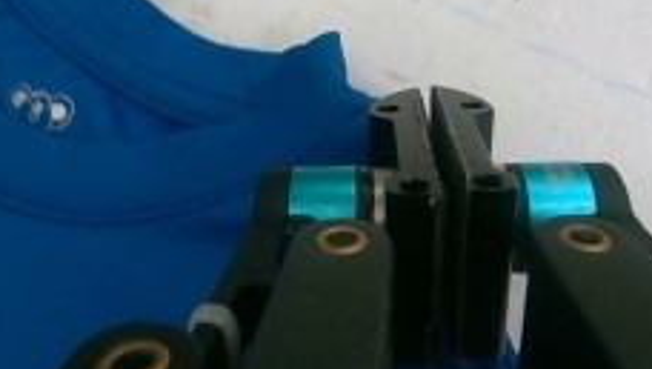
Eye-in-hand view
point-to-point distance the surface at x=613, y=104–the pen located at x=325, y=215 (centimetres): Not in the image
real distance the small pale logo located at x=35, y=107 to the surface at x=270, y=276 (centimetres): 8.9
